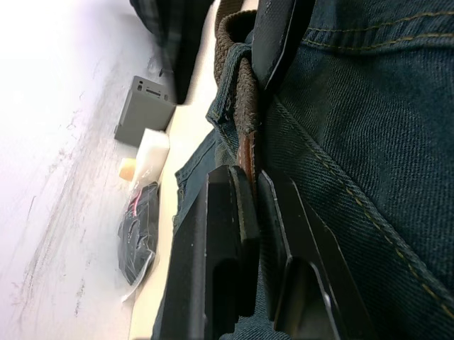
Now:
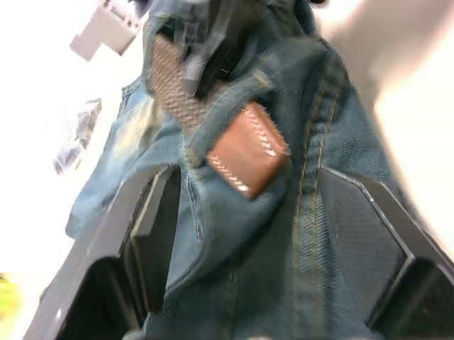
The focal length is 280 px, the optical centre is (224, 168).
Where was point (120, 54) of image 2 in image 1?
[165, 132]
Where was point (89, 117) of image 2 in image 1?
[148, 208]
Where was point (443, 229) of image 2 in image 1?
out of view
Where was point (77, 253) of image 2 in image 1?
on the gripper
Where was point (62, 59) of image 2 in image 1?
[111, 152]
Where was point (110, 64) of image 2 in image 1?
[157, 144]
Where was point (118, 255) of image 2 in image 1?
on the gripper
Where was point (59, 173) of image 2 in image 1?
[131, 280]
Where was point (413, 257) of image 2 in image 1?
on the gripper
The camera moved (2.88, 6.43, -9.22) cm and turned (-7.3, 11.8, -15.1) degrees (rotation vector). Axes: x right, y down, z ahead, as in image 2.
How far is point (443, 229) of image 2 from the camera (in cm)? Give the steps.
In image 1: out of view, so can't triangulate
Depth ≈ 6.8 cm
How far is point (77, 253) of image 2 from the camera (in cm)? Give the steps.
In image 1: it moves with the camera, so can't triangulate
Depth ≈ 5.9 cm
